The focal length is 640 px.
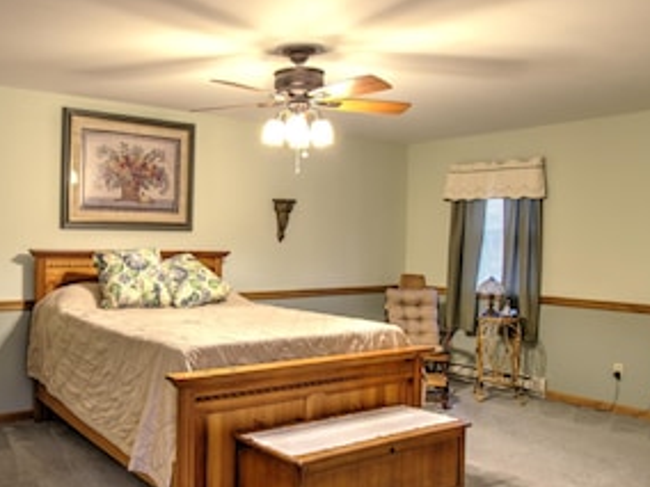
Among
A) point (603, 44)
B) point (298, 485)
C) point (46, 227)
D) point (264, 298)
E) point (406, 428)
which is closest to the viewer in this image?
point (298, 485)

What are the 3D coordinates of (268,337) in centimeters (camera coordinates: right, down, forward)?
(-28, 45, 304)

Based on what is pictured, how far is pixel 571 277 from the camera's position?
5.60 metres

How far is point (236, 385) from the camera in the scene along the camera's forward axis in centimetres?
274

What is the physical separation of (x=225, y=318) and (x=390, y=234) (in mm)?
3114

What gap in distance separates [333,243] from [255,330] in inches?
112

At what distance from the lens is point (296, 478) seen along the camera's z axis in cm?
244

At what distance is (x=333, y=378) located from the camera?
10.3 ft

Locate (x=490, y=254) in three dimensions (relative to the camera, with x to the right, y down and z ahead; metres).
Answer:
(1.39, 0.12, 6.04)

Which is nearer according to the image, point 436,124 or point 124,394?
point 124,394

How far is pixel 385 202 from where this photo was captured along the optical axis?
6.50 metres

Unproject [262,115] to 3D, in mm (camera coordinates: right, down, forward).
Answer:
(-529, -998, 5067)

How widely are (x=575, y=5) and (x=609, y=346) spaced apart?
10.5ft

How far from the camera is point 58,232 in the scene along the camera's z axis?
4.22 metres

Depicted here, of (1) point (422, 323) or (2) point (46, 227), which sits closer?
(2) point (46, 227)

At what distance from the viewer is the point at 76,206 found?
169 inches

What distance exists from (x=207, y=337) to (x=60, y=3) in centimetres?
161

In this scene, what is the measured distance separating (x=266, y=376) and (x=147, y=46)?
68.8 inches

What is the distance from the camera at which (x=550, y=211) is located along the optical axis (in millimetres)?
5695

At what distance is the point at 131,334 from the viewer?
3.02 metres

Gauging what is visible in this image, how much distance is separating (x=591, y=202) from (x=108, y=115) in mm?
3750

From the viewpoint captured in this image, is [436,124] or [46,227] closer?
[46,227]

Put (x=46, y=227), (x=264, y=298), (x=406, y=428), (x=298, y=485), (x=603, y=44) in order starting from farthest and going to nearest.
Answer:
(x=264, y=298) → (x=46, y=227) → (x=603, y=44) → (x=406, y=428) → (x=298, y=485)
